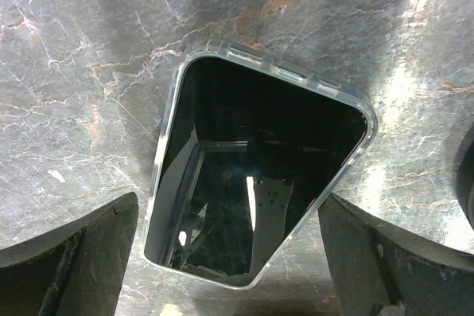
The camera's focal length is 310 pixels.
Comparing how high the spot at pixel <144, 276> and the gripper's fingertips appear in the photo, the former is lower.
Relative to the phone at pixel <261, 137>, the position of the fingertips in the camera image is lower.
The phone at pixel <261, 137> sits 4 cm from the gripper's fingertips.
